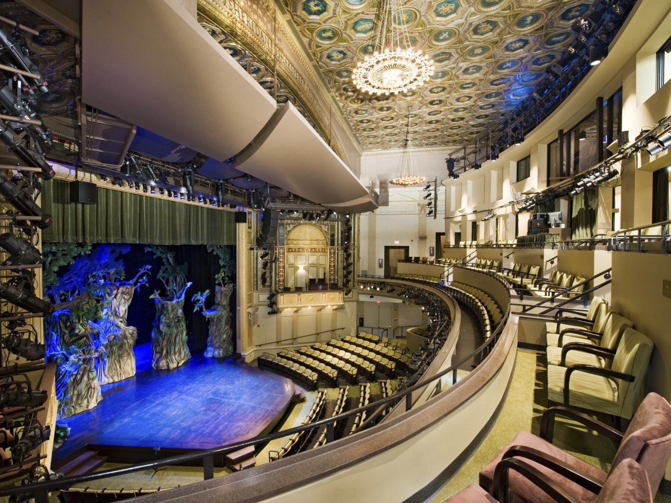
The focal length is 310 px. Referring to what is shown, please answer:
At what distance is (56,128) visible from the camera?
6223mm

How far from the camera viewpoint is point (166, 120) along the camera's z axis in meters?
4.82

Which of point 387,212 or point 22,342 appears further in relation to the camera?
point 387,212

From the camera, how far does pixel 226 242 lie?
1300 cm

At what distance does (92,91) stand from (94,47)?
0.97 metres

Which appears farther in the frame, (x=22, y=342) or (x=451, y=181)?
(x=451, y=181)

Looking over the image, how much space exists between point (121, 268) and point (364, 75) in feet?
31.8

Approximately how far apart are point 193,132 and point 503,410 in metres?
5.82

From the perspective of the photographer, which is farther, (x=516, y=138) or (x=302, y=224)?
(x=302, y=224)

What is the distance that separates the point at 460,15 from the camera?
7.24 metres

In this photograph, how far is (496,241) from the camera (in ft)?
47.1

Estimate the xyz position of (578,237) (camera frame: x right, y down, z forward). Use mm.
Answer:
(6870, -392, 9264)

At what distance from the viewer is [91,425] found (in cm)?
757

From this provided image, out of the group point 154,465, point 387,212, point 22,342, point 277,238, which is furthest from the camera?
point 387,212

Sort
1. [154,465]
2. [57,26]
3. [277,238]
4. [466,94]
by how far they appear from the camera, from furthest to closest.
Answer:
[277,238] > [466,94] > [57,26] > [154,465]

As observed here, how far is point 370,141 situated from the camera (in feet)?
54.3

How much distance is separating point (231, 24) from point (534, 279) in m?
8.29

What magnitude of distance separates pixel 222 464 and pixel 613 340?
7454mm

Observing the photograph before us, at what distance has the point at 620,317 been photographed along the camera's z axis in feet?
11.1

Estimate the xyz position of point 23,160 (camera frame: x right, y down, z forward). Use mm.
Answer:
(-4287, -1254, 4102)

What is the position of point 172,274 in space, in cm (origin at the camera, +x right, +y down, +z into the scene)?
(-669, 96, 1258)

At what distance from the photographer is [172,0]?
2935 millimetres

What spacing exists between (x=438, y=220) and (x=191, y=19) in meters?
17.2
